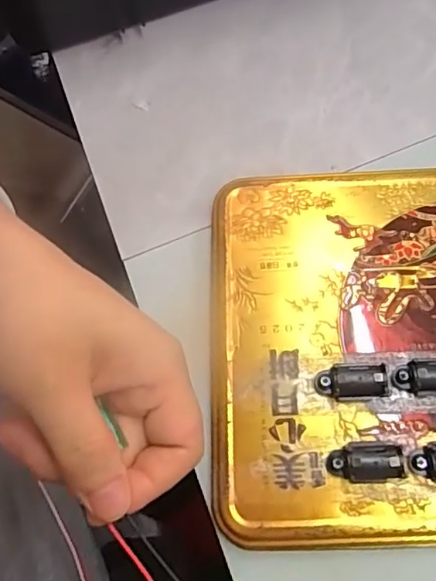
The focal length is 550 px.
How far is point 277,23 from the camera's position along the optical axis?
374 mm

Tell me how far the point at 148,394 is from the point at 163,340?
19mm

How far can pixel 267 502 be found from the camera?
270mm

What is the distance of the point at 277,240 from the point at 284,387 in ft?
0.27

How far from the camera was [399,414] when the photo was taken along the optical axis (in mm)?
273

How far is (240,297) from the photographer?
0.994ft

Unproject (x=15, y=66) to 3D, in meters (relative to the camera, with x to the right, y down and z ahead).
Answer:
(-0.305, -0.336, 0.815)

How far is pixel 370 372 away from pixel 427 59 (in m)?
0.23

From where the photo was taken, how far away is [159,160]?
1.151 feet

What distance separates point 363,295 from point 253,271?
6.2cm

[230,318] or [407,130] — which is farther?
[407,130]

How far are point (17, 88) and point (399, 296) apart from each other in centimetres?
76.4

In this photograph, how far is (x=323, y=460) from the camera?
0.890 feet

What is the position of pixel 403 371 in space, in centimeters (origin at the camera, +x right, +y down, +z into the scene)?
(9.2, 4.0, 27.3)

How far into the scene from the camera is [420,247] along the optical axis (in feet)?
0.98

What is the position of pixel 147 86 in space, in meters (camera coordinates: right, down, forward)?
(-0.049, -0.141, 0.370)

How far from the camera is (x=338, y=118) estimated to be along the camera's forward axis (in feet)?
1.14

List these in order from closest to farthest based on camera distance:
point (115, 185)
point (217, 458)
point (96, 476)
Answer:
point (96, 476) → point (217, 458) → point (115, 185)

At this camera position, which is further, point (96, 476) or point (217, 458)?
point (217, 458)

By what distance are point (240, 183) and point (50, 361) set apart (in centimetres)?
17.8

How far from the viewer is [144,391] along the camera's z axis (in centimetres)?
19.8

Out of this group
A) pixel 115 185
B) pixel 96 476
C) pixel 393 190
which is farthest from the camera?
pixel 115 185

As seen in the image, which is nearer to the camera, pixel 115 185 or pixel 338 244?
pixel 338 244
